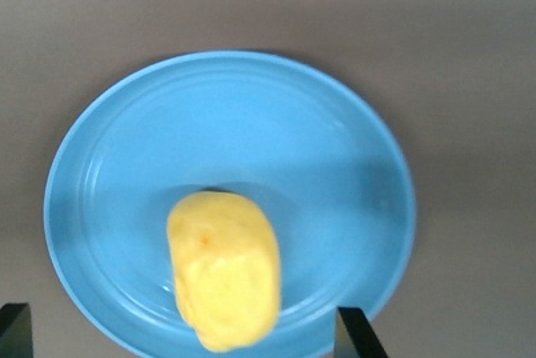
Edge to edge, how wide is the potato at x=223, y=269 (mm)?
55mm.
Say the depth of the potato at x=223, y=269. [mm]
259mm.
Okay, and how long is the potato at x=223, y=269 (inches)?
3in.
